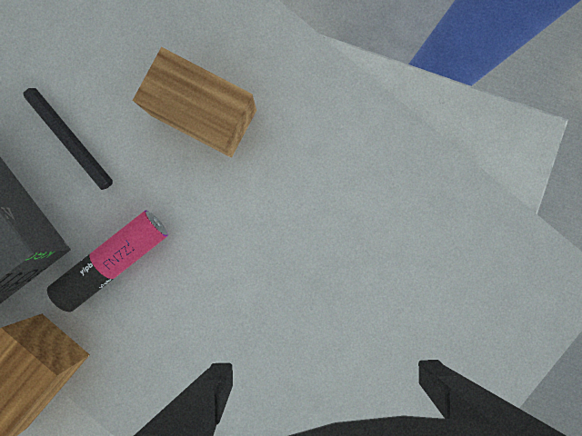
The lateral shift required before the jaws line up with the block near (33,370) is 5.3 inches to the left.
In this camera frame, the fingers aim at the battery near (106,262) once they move up.
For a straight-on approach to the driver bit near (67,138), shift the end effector 5.3 inches to the left and 3.9 inches up.
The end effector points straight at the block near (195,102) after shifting 2.4 inches to the left and 4.4 inches up.
